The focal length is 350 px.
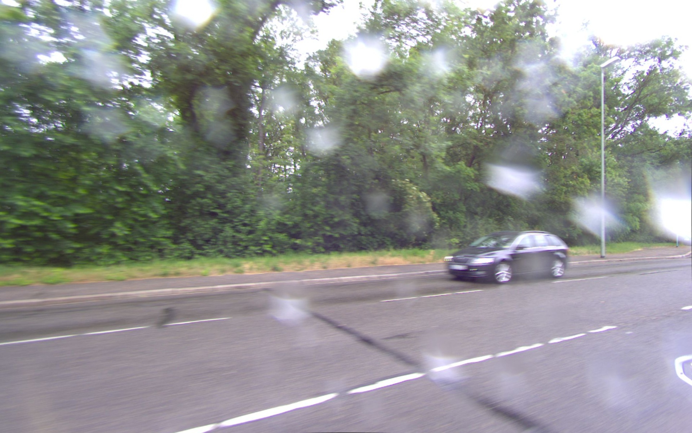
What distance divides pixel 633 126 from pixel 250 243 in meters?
36.2

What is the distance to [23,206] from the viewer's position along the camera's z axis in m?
9.52

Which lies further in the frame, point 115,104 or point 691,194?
point 691,194

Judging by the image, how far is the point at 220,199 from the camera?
13.5 m

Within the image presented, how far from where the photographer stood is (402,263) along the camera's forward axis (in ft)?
39.1

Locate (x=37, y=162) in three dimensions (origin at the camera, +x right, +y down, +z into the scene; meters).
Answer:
(-8.65, -1.51, 9.87)

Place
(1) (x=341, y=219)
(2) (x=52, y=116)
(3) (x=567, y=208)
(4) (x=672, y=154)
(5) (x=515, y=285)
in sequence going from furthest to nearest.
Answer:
(4) (x=672, y=154) → (3) (x=567, y=208) → (1) (x=341, y=219) → (2) (x=52, y=116) → (5) (x=515, y=285)

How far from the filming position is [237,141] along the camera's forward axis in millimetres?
13866

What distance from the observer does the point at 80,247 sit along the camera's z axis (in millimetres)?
11217

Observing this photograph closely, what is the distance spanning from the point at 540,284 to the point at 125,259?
1076cm

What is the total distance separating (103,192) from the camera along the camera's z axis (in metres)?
12.4

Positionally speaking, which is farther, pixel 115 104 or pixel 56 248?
pixel 56 248

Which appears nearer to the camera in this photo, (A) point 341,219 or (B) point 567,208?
(A) point 341,219

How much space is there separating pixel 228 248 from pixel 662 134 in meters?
41.2

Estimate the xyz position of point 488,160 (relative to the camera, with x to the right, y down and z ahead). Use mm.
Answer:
(8978, -3635, 22710)

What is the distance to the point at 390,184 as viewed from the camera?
1701 cm

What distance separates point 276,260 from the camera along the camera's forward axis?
11504mm

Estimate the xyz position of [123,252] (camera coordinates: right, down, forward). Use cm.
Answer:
(-642, 90, 1012)

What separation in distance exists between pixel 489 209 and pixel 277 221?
13607 millimetres

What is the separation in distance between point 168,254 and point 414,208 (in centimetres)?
1113

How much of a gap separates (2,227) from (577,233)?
101 feet

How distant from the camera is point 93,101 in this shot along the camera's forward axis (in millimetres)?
10667

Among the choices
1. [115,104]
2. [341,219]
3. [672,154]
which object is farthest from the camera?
[672,154]
